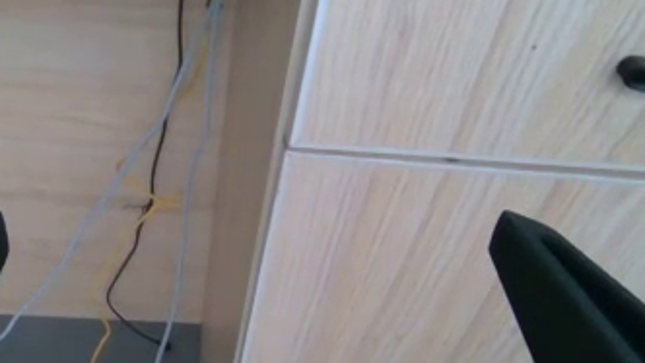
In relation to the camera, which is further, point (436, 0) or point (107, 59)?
point (107, 59)

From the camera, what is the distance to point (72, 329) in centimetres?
118.0

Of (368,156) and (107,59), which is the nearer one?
(368,156)

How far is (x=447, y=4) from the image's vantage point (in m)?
0.298

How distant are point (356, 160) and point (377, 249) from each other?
6.9 centimetres

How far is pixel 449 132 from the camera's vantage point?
34.2 centimetres

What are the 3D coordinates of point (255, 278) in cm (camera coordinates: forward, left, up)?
(40.5, 4.1, -6.2)

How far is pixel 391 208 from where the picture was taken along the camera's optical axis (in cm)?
37.3

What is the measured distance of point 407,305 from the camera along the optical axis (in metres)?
0.431

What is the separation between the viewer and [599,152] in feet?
1.178

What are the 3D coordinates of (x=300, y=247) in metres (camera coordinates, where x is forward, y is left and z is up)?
(0.388, 0.013, -0.041)

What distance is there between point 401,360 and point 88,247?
77.0cm

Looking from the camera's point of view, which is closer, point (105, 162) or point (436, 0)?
point (436, 0)

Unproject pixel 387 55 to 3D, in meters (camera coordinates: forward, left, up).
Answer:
(0.310, -0.027, 0.053)

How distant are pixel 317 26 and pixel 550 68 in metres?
0.106

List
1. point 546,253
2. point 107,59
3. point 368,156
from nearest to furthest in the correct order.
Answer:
1. point 546,253
2. point 368,156
3. point 107,59

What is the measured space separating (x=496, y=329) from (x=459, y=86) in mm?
197

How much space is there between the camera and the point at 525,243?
5.14 inches

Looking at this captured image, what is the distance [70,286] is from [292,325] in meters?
0.841

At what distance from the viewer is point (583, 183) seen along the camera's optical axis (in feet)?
1.220

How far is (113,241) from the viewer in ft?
3.560

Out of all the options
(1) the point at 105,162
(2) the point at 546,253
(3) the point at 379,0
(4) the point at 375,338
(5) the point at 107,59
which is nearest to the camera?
(2) the point at 546,253

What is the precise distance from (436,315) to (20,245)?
0.876 metres
